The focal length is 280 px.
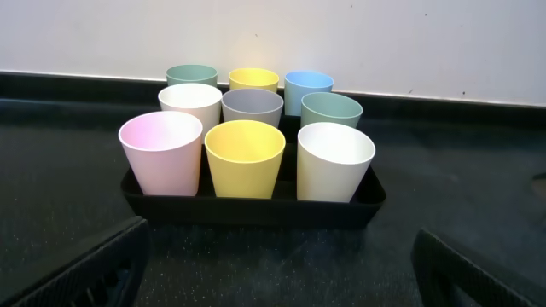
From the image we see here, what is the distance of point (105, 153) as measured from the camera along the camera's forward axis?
0.392 m

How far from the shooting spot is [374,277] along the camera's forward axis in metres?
0.258

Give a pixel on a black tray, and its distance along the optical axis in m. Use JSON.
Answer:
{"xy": [255, 211], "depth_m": 0.281}

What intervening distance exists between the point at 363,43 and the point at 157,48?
1.168 ft

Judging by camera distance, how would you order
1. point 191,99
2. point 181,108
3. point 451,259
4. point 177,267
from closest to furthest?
point 451,259
point 177,267
point 181,108
point 191,99

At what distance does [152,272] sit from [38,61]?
489mm

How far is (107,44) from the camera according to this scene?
48.4 centimetres

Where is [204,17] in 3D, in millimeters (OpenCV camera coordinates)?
(-103, -226, 455)

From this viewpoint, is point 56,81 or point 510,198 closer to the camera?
point 510,198

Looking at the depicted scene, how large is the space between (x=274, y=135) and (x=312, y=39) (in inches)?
9.93

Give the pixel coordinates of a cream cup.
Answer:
(333,159)

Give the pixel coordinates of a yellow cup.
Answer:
[245,157]

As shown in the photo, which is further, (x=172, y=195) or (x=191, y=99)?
(x=191, y=99)

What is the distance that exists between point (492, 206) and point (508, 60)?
0.996 feet

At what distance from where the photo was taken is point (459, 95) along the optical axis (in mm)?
525

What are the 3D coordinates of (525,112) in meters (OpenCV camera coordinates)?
(0.514, -0.083, 0.544)

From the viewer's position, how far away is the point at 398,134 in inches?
20.81

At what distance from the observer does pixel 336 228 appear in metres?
0.303

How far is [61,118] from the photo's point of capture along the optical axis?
0.473m

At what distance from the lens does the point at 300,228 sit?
0.988ft

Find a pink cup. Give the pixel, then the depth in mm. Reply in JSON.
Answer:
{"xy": [160, 151], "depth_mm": 241}
